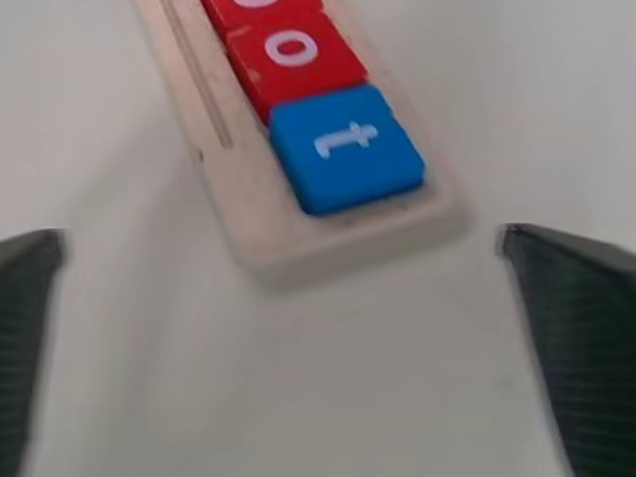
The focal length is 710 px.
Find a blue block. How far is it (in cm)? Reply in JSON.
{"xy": [341, 146], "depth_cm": 18.5}
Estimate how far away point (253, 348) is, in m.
0.156
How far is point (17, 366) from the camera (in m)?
0.083
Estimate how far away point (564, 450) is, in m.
0.086
